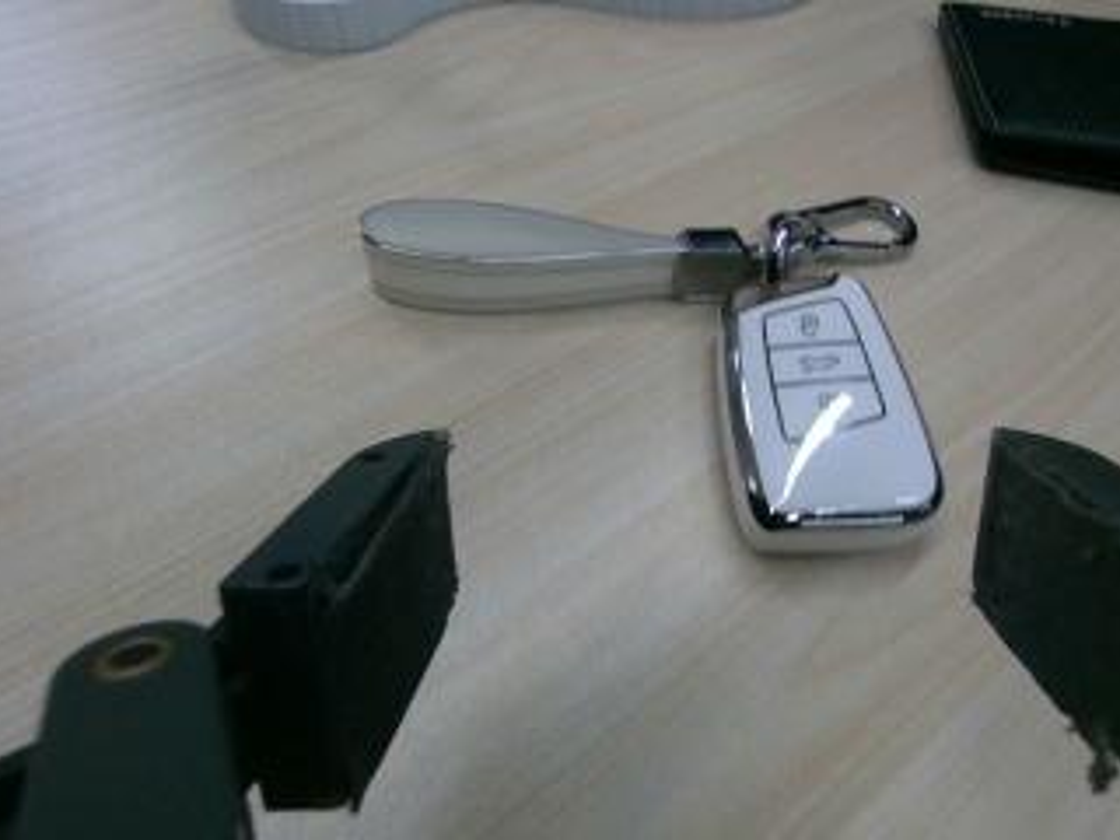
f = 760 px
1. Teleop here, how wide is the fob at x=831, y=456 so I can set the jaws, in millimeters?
40
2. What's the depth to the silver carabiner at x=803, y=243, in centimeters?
19.6
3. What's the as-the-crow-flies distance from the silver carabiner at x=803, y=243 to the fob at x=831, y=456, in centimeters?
7.2
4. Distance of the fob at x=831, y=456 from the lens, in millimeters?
147
